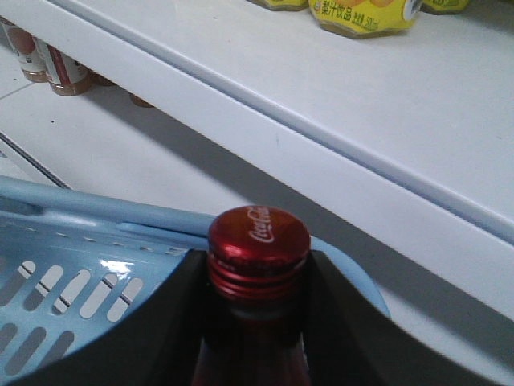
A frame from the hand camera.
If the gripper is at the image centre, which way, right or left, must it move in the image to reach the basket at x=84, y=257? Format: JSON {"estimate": "left"}
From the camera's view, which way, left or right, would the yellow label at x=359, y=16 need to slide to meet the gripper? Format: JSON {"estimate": "left"}
